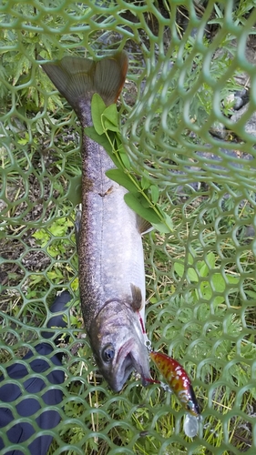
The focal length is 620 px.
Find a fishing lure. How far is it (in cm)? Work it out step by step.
Position in the image: (179, 389)
Opposite edges: (161, 352), (197, 431)
Size in pixels = sqrt((197 - 161)^2 + (431 - 352)^2) = 87 px
Physical size: about 6.3 cm
Distance from the camera = focal length * physical size / size in pixels = 620 * 6.3 / 87 = 44.9 cm
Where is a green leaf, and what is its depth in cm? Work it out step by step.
Position in the image: (97, 113)
Opposite edges: (97, 93), (98, 134)
Size in pixels = sqrt((98 - 97)^2 + (134 - 93)^2) = 41 px
Physical size: about 3.2 cm
Distance from the camera = focal length * physical size / size in pixels = 620 * 3.2 / 41 = 48.4 cm
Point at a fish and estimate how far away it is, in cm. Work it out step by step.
Position in the image: (107, 228)
Opposite edges: (85, 59), (120, 389)
Size in pixels = sqrt((120 - 85)^2 + (389 - 59)^2) = 332 px
Physical size: about 26.7 cm
Distance from the camera = focal length * physical size / size in pixels = 620 * 26.7 / 332 = 49.9 cm
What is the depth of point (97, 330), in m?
0.485
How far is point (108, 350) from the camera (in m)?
0.472
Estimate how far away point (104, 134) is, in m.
0.486
